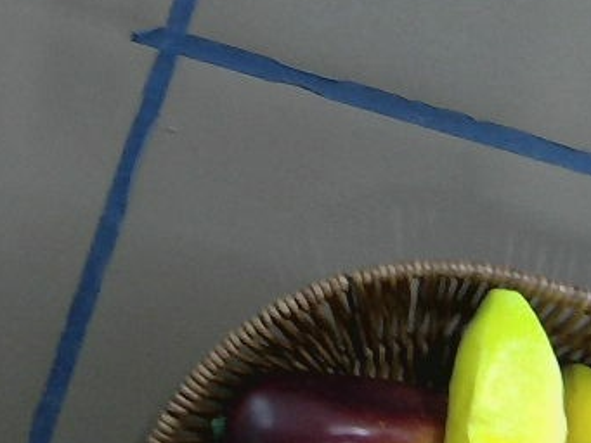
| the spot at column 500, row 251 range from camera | 350 millimeters |
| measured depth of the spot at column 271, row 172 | 342 millimeters |
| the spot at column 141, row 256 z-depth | 340 millimeters |
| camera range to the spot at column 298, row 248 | 344 millimeters |
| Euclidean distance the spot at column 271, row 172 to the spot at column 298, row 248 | 34 millimeters |
